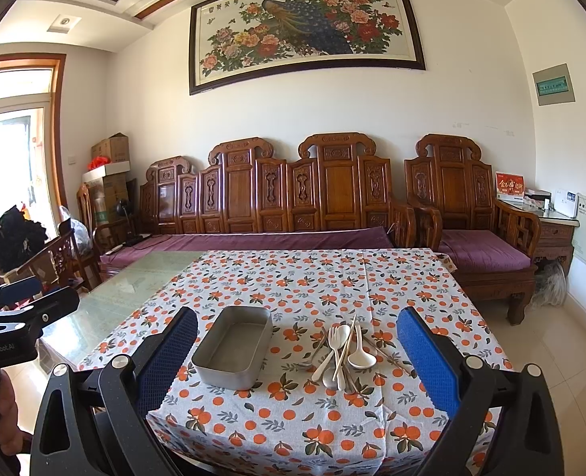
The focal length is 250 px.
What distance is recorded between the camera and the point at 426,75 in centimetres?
127.4

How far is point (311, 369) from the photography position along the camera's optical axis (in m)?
0.429

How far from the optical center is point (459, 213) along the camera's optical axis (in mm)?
1392

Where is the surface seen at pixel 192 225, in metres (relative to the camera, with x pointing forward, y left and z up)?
(1.852, 0.798, 0.100)

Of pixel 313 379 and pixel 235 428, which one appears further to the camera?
pixel 313 379

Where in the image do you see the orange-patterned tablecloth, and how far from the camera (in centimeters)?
(339,283), 73.9 centimeters

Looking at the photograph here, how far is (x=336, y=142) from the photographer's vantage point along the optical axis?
5.045 feet

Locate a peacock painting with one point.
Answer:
[306, 27]

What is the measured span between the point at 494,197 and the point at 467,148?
40.0 centimetres

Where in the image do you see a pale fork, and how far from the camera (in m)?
(332, 340), 0.502 m

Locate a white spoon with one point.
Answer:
(361, 357)

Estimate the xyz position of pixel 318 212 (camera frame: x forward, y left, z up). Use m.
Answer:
(1.623, -0.165, 0.170)

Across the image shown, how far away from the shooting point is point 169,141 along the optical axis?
1825 millimetres

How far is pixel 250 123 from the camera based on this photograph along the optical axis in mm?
1656

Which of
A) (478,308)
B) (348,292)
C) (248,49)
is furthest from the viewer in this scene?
(248,49)

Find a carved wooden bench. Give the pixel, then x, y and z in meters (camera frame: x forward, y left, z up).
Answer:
[282, 195], at (1.667, 0.070, 0.286)

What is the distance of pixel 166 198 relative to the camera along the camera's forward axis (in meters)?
1.905

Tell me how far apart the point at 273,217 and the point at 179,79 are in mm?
1490

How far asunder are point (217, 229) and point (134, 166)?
1.170m

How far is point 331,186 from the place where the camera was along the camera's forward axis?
158.9cm

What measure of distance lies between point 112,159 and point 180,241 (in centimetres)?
113.4

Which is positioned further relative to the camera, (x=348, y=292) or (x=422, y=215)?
(x=422, y=215)
